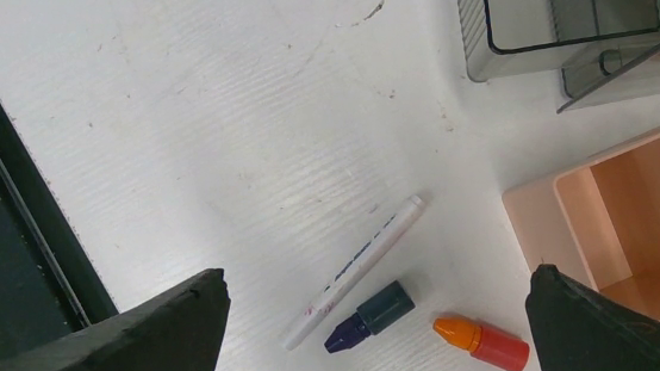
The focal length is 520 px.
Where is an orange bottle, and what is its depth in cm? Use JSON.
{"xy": [491, 345], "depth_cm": 30.7}
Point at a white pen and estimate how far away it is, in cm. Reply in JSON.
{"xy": [368, 255], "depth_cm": 31.6}
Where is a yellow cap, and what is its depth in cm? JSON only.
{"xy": [460, 331], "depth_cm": 30.9}
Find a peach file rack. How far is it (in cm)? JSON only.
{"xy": [653, 191], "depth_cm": 27.5}
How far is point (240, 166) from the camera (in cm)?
32.2
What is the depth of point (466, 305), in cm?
32.6
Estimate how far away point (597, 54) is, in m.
0.280
